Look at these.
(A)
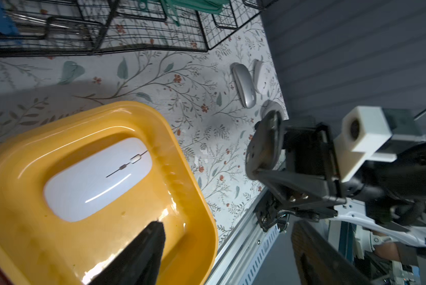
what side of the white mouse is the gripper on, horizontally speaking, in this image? right
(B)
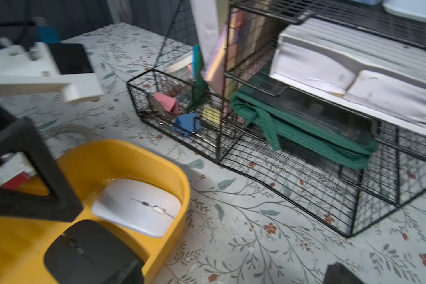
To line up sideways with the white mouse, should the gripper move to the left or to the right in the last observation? left
